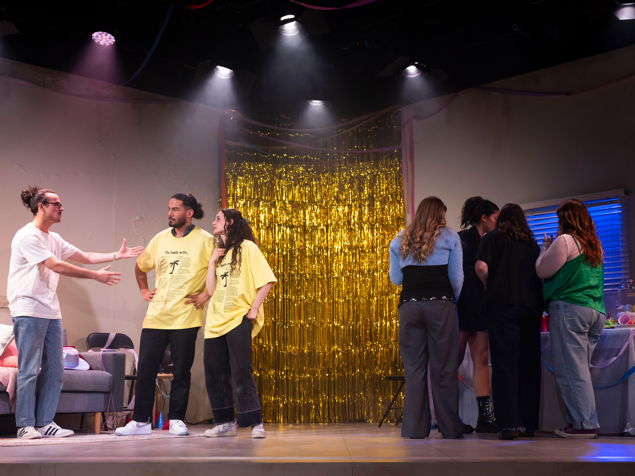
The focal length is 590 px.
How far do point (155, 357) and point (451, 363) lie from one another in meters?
1.90

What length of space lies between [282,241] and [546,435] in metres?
2.94

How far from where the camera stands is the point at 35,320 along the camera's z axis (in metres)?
3.70

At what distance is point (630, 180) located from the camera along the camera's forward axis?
478 cm

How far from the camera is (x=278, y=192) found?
19.3 ft

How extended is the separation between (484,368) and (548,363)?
0.54 meters

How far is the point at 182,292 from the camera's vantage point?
13.0ft

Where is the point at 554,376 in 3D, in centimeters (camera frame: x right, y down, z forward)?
(160, 94, 404)

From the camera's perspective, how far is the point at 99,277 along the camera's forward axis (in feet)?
12.8

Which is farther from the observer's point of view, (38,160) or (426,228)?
(38,160)

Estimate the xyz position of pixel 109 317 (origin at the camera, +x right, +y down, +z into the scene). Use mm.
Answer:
(-1913, 733, 5364)

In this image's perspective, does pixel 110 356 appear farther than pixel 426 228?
Yes

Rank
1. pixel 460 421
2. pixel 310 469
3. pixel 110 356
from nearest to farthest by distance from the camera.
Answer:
pixel 310 469
pixel 460 421
pixel 110 356

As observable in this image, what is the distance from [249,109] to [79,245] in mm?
2139

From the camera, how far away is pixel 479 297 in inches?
158

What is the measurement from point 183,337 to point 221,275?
1.62 ft

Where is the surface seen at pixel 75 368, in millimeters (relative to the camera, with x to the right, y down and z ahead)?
(-1776, 956, 4274)

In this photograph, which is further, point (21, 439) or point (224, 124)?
point (224, 124)

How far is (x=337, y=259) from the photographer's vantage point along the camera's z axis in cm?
577

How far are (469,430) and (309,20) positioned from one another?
11.3 feet

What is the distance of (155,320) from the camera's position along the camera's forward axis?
3.89 meters

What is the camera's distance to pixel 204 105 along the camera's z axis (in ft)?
19.5

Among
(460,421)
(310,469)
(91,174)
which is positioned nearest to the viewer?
(310,469)
